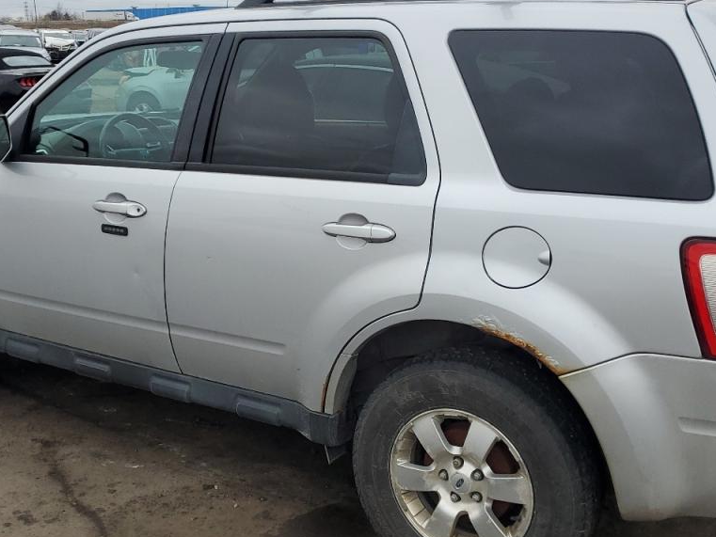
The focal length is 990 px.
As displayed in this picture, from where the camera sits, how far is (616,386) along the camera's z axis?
112 inches

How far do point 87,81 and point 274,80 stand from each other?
1000mm

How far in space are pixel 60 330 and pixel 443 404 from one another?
189cm

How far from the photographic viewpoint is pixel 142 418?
4.83 meters

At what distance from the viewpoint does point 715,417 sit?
2.78m

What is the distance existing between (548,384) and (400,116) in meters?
1.00

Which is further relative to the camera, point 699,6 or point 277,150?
point 277,150

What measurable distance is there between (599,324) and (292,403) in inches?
49.1

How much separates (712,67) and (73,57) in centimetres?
266

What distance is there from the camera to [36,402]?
5.00 meters

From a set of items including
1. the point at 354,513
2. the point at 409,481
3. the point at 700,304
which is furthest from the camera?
the point at 354,513

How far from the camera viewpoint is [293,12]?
3.64m

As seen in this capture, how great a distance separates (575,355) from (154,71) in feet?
7.14

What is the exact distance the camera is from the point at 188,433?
466 centimetres

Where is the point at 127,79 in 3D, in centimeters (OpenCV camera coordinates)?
(-98, -81, 422)

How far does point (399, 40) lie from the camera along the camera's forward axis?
3281mm

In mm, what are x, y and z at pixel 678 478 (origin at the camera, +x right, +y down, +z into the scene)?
(935, 611, 2877)

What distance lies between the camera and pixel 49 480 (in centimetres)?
417

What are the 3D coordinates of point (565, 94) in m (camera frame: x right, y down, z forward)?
(0.63, -0.53, 2.99)

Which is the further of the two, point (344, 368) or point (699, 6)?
point (344, 368)

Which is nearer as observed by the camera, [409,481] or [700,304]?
[700,304]

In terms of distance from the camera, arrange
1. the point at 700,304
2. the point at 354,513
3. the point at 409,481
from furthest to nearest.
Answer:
the point at 354,513
the point at 409,481
the point at 700,304

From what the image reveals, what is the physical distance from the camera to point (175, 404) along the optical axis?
5007mm
